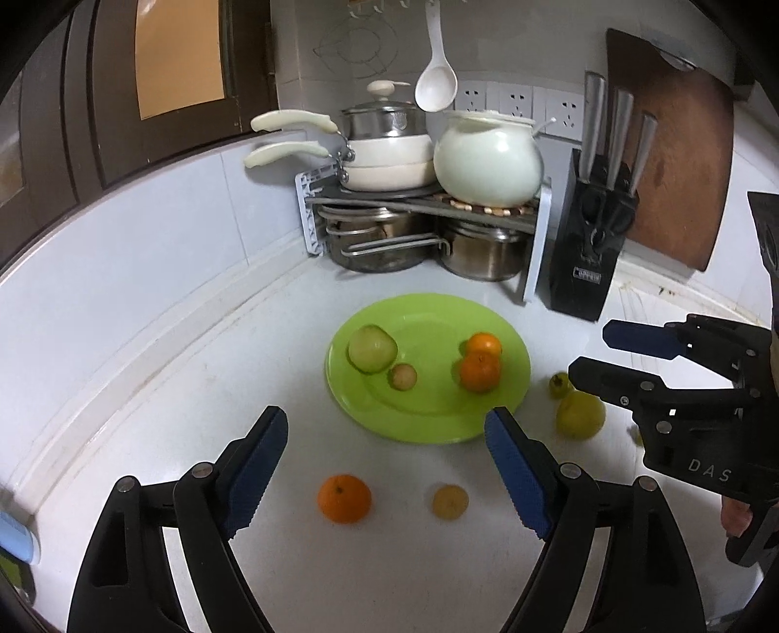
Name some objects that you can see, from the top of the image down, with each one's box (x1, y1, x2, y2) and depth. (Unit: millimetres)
- black knife block: [550, 149, 638, 321]; 342 mm
- kitchen pot rack: [295, 164, 552, 303]; 468 mm
- stainless steel pot: [316, 205, 441, 273]; 437 mm
- stainless steel pot: [342, 219, 530, 281]; 425 mm
- green plate: [325, 294, 530, 444]; 366 mm
- orange fruit: [465, 333, 502, 356]; 305 mm
- orange fruit: [459, 352, 501, 393]; 272 mm
- small brown round fruit: [390, 363, 417, 391]; 286 mm
- orange fruit: [317, 474, 372, 524]; 188 mm
- small brown round fruit: [432, 484, 469, 521]; 191 mm

